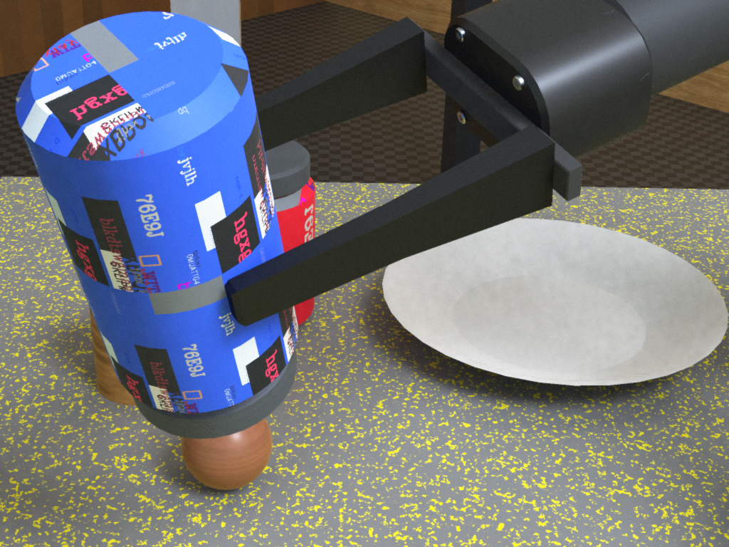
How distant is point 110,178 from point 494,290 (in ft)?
1.451

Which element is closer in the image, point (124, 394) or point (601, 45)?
point (601, 45)

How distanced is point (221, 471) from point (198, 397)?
0.524ft

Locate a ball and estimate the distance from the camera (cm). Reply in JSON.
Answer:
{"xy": [229, 456], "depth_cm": 51.2}

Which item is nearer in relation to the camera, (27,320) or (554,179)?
(554,179)

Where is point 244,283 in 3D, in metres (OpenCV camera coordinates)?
(-0.035, 0.003, 0.331)

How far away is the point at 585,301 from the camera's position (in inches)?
27.59

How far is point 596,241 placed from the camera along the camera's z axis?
2.434 ft

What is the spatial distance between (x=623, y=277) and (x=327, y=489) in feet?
0.903

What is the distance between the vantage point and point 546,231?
75.1cm

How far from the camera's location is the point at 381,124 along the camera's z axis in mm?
3138

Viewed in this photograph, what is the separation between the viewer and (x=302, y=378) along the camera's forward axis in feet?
2.042

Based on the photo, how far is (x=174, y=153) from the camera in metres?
0.293

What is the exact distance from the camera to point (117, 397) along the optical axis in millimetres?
594

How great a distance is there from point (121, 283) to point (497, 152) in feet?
0.402

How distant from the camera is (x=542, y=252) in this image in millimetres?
742

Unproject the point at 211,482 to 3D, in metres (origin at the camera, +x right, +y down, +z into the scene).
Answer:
(-0.070, 0.096, 0.519)

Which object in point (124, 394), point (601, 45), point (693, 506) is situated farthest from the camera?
point (124, 394)
